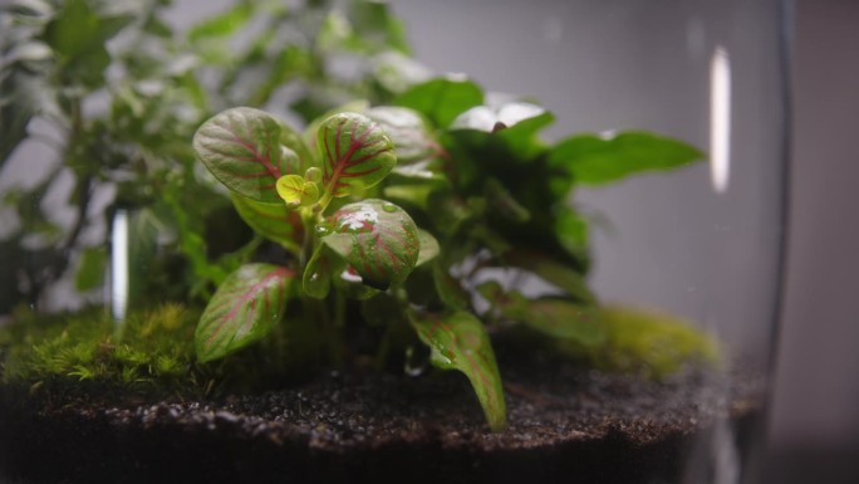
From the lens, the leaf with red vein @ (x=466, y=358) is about 24 cm away.
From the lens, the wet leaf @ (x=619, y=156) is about 29 cm away.
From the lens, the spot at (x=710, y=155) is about 30 cm away.
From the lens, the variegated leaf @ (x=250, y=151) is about 24 cm away.
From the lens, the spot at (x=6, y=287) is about 28 cm away.
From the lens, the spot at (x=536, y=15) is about 30 cm away.
